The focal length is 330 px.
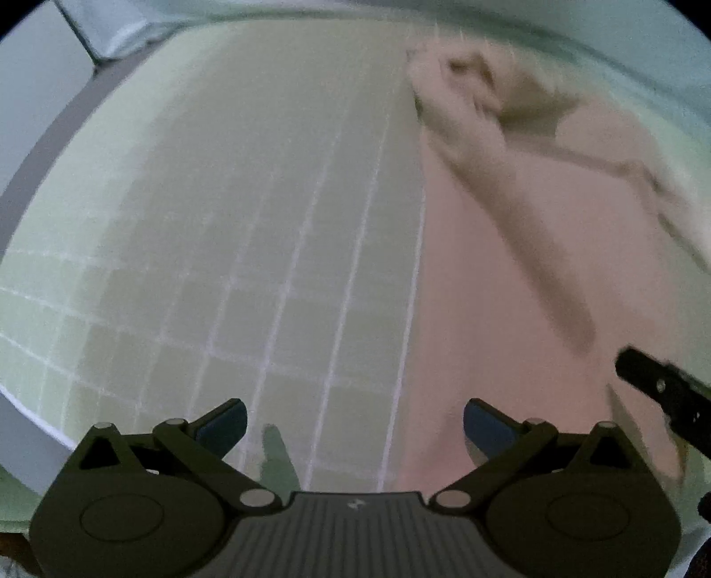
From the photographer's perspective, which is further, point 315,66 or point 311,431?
point 315,66

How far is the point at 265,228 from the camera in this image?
205 millimetres

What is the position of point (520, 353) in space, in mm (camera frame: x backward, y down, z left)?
(-175, 23, -94)

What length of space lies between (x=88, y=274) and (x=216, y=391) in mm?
159

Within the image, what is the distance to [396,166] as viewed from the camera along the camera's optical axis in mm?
224

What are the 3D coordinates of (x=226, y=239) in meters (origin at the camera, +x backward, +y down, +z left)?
(-0.203, -0.048, 0.086)

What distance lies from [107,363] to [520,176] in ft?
1.07

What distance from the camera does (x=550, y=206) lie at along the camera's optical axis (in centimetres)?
21.0

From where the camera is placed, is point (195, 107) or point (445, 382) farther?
point (195, 107)

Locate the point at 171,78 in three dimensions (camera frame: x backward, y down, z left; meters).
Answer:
(-0.298, -0.300, 0.239)

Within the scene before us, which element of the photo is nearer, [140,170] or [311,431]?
[311,431]

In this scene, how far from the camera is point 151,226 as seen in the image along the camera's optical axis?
21.1 centimetres

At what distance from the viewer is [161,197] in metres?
0.22

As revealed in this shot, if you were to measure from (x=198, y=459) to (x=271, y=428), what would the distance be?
0.10 m

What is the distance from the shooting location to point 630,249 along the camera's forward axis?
0.20 metres

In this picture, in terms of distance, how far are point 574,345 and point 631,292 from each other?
0.08 m

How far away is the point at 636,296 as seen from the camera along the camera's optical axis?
188 mm

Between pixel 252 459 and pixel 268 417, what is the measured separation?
0.03 m

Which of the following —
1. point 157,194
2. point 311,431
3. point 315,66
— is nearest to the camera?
point 311,431

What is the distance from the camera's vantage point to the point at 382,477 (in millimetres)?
154

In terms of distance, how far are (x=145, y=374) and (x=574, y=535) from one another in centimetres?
21.5

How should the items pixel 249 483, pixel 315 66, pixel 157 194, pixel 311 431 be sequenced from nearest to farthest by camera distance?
1. pixel 249 483
2. pixel 311 431
3. pixel 157 194
4. pixel 315 66

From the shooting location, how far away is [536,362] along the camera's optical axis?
0.17 meters
